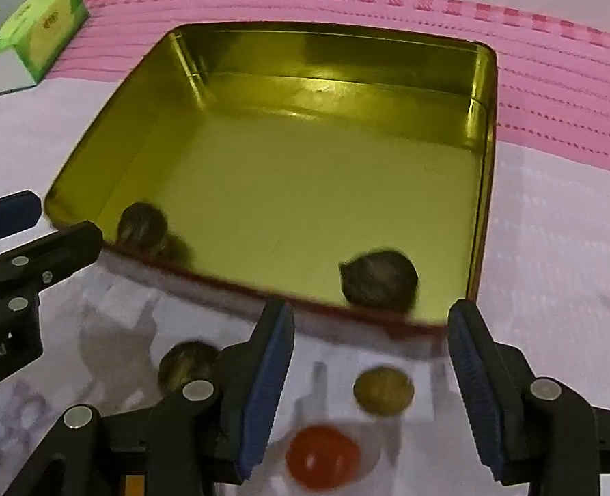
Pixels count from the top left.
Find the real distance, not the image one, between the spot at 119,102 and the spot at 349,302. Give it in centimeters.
roughly 20.0 centimeters
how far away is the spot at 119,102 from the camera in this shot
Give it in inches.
10.1 inches or so.
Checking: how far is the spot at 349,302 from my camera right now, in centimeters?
I'd say 20.7 centimeters.
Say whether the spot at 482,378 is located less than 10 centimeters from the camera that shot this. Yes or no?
Yes
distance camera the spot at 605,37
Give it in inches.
It's about 10.1 inches away.
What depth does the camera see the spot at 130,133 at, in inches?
The camera is 10.8 inches from the spot at 130,133.
